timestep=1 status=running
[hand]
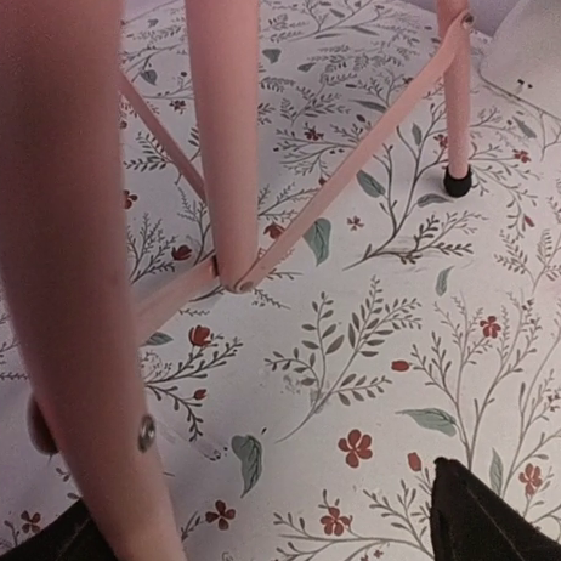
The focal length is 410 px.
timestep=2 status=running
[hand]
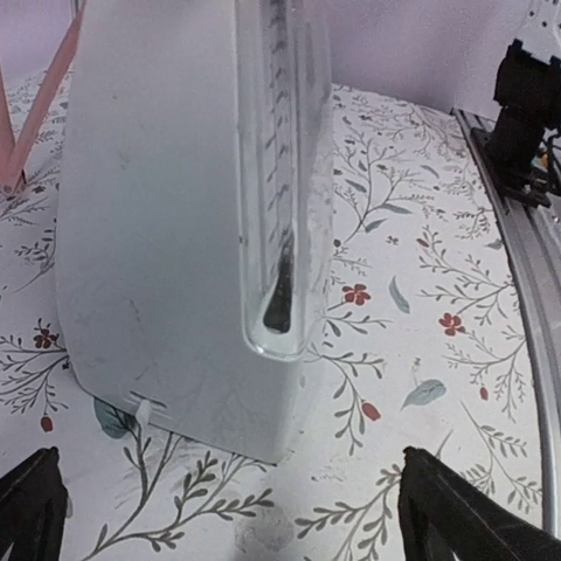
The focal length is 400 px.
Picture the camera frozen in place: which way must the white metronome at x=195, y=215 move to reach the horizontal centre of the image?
right

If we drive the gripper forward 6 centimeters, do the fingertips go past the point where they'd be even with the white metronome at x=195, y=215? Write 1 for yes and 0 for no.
1

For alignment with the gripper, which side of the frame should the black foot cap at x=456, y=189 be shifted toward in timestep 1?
left

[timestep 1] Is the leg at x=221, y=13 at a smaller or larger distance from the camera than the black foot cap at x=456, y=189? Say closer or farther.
closer

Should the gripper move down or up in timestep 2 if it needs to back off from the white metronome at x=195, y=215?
down

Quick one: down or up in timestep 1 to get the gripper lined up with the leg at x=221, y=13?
up

